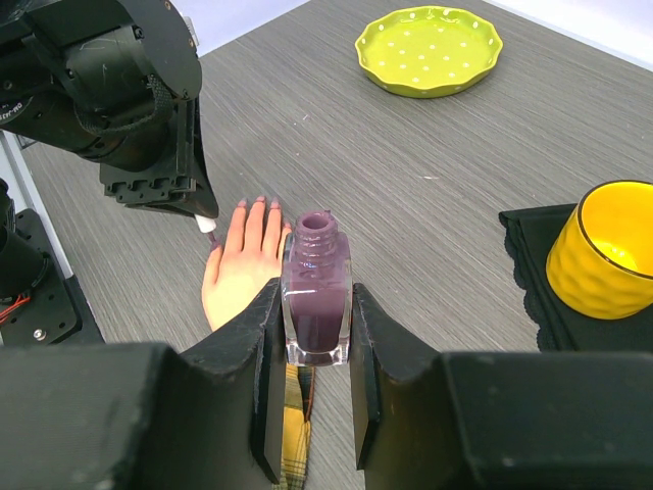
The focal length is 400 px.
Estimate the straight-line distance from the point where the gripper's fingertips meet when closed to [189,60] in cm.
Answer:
16.1

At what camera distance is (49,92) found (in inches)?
8.28

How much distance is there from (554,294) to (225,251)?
30.7 centimetres

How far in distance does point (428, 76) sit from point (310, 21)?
247 millimetres

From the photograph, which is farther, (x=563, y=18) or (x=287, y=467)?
(x=563, y=18)

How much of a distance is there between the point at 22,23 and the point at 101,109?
4.6 centimetres

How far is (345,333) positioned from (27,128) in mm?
216

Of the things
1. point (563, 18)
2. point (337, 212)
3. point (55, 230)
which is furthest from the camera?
point (563, 18)

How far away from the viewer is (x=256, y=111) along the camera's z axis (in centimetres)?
54.6

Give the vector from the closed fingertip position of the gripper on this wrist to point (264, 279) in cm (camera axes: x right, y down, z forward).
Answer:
(-5.6, 1.4, 22.0)

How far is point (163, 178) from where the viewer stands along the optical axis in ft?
0.995

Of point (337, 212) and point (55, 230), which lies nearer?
point (337, 212)

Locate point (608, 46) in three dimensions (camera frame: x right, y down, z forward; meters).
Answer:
(0.378, -0.267, 0.533)

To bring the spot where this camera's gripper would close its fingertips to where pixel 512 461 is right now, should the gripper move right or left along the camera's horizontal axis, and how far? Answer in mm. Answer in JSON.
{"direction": "right", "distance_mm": 17}

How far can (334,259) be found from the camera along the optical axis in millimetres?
115

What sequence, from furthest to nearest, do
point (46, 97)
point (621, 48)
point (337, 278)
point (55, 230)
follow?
point (621, 48) > point (55, 230) > point (46, 97) > point (337, 278)

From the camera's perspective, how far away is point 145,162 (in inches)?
11.71

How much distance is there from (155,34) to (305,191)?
27.1 cm

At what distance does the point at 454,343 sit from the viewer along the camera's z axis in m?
0.347

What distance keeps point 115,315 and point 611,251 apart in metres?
0.477

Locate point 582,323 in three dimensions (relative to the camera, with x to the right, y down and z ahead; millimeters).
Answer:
(213, 66, 332)

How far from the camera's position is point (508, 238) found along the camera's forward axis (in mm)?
391

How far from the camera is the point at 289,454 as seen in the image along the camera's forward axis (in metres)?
0.297

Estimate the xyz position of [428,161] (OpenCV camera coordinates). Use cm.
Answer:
(11.5, -9.5, 46.0)

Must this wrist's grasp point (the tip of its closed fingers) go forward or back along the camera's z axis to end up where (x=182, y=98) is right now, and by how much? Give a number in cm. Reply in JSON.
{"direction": "forward", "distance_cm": 6.5}

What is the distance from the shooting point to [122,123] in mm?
222

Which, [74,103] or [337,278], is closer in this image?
[337,278]
